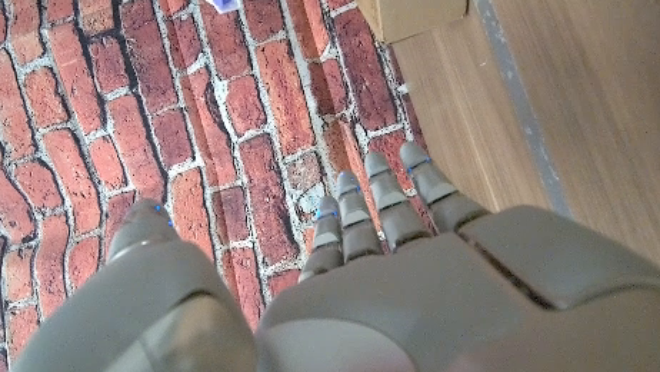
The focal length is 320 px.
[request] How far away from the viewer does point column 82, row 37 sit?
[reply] Estimated at 53.0 centimetres.
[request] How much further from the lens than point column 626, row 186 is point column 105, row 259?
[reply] Around 35.8 centimetres deeper.
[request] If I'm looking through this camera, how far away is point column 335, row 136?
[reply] Depth: 49.5 centimetres.
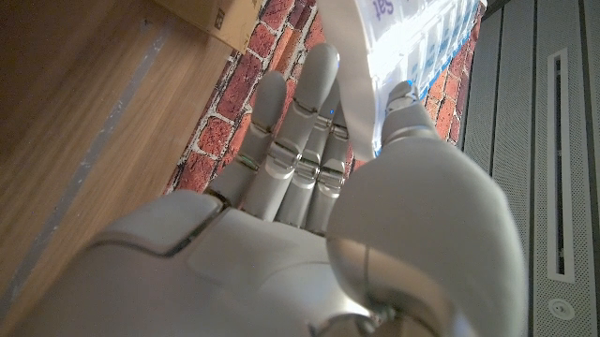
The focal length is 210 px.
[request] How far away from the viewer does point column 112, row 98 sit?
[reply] Estimated at 21.0 centimetres.
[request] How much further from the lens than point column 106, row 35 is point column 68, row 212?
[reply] Around 3.3 centimetres deeper.
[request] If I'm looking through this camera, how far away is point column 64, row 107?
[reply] Depth: 16.6 centimetres.
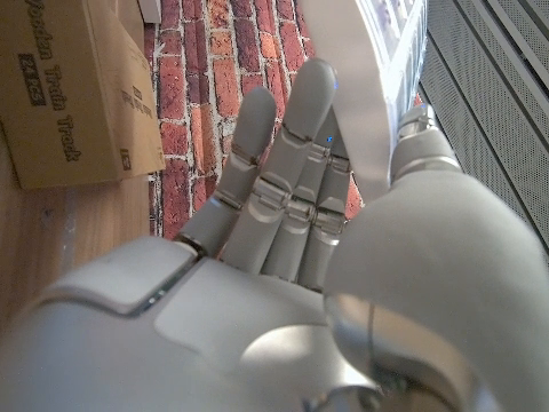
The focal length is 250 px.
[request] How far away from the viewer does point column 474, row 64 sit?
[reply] Estimated at 118.2 centimetres.
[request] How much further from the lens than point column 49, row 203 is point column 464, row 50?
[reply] Around 97.6 centimetres deeper.
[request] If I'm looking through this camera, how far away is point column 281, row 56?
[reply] Depth: 75.3 centimetres.
